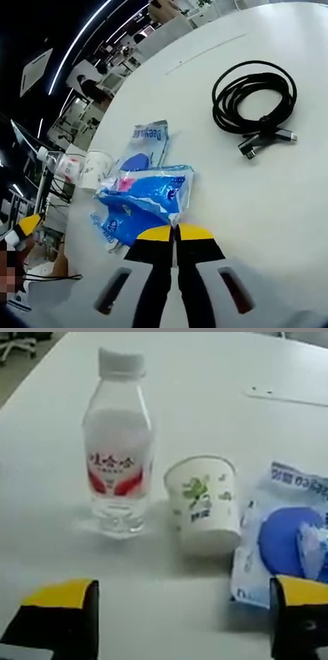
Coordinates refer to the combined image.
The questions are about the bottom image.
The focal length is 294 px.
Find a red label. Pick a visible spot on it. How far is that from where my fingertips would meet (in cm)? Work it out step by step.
Where the fingertips would meet: at (179, 566), depth ≈ 12.4 cm
Red label: at (121, 478), depth ≈ 21.4 cm
Ahead = object depth − fingertip depth = 21.4 − 12.4 = 9.0 cm
Right of the fingertips ≈ -4.5 cm
Down from the fingertips ≈ -3.2 cm
Straight-line distance = √(ahead² + right² + down²) = √(9.0² + (-4.5)² + (-3.2)²) = 10.6 cm
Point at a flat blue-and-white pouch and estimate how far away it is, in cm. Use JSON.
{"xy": [277, 528], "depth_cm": 28.5}
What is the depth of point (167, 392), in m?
0.525
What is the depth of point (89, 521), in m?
0.276
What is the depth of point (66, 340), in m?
0.718
